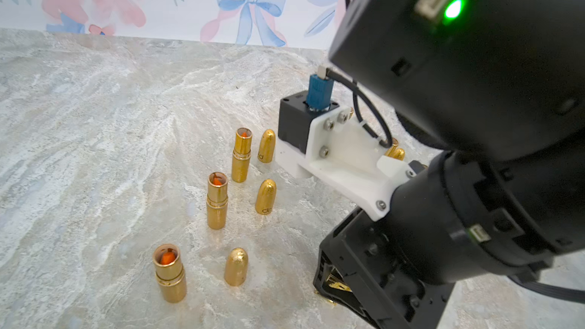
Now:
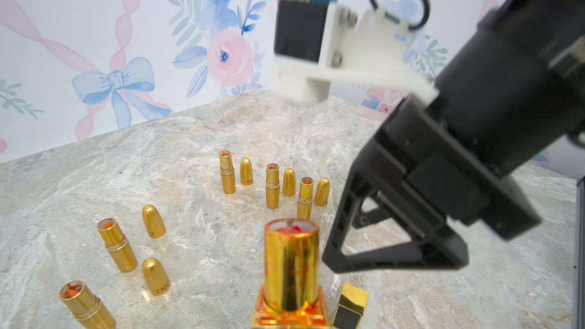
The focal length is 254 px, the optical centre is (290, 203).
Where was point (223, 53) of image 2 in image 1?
hidden
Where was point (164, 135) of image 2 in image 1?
[277, 66]
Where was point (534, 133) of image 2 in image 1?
moved
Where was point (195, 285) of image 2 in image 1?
[293, 220]
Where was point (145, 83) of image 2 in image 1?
[274, 6]
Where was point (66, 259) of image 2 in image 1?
[188, 148]
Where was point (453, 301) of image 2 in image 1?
out of view
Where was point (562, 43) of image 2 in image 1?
moved
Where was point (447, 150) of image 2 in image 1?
moved
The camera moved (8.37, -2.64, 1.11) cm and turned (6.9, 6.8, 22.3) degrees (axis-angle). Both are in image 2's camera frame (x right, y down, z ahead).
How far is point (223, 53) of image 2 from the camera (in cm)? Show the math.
In image 1: hidden, so can't triangulate
Depth ~ 63.1 cm
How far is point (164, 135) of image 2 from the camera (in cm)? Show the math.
In image 1: (277, 66)
Lens distortion: small, but non-square pixels can throw off triangulation
Depth ~ 50.2 cm
